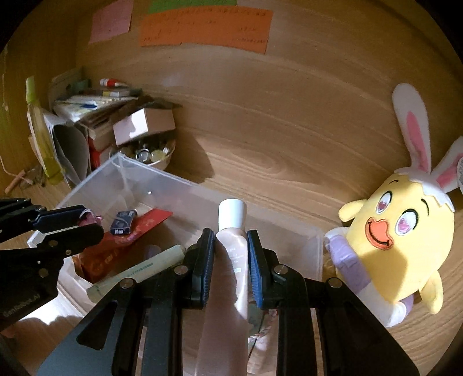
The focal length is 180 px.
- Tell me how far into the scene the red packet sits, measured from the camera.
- Approx. 12.7cm.
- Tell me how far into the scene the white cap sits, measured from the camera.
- Approx. 12.4cm.
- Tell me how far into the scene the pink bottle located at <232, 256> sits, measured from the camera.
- Approx. 10.2cm.
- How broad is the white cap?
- Approx. 2.0cm.
